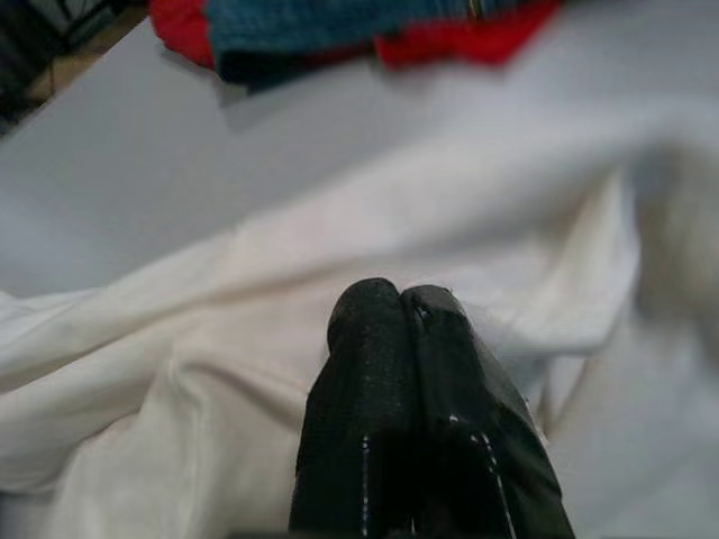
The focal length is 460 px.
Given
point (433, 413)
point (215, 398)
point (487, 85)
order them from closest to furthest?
point (433, 413) < point (215, 398) < point (487, 85)

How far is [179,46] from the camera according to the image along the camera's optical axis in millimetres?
411

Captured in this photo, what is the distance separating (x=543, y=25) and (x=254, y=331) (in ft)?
0.802

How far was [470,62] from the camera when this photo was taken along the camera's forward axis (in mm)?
258

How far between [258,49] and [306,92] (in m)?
0.040

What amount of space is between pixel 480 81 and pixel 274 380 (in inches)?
8.33

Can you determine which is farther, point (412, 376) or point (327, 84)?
point (327, 84)

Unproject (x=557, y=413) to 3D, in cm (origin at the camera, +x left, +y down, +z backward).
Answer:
(-4.6, 3.4, -10.7)

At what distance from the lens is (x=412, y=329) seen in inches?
2.96

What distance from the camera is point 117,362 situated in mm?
126

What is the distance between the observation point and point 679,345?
11.1cm

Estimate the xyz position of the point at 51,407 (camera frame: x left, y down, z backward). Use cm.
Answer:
(9.4, 4.1, -13.6)

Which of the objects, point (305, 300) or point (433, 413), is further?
point (305, 300)

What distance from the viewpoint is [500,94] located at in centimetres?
23.6

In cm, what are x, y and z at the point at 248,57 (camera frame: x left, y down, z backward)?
(8.1, -15.1, -32.0)

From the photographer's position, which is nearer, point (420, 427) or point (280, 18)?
point (420, 427)

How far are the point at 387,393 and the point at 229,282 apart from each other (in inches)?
2.93

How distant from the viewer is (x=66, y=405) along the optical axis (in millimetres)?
135

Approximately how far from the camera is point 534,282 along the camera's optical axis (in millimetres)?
109

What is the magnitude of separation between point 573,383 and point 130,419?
0.122 m

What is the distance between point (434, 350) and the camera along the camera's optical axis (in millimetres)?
67

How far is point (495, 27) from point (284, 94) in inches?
5.71

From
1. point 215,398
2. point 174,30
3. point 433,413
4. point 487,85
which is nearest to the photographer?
point 433,413
